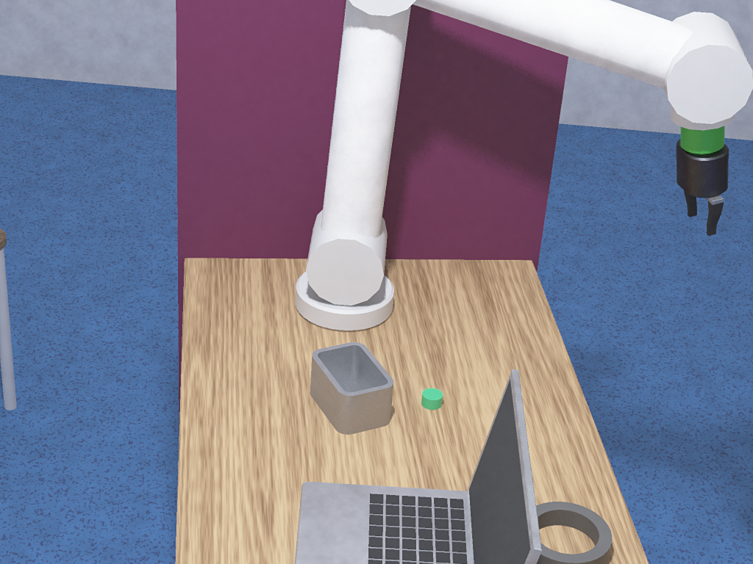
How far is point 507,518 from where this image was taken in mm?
1458

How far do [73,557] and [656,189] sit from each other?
2.389m

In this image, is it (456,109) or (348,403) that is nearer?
(348,403)

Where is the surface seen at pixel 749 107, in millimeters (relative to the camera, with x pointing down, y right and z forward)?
(-600, 1282, 4821)

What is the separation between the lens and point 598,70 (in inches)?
188.40

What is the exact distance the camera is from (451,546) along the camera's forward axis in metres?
1.594

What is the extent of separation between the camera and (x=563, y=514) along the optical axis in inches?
64.84

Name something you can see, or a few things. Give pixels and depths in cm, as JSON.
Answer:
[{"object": "cap", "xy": [432, 399], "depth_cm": 183.0}]

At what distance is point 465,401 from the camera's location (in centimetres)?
185.8

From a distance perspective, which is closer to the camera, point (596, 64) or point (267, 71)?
point (596, 64)

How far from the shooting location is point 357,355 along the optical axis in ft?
6.080

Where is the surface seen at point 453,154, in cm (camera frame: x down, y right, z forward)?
(-18.9, 11.4, 208.2)

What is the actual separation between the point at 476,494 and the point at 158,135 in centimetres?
317.4

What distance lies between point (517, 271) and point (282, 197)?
0.379 metres

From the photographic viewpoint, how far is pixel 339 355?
6.048 feet

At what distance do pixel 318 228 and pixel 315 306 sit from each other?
0.367ft

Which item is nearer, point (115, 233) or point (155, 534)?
point (155, 534)

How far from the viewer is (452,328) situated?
200.8 cm
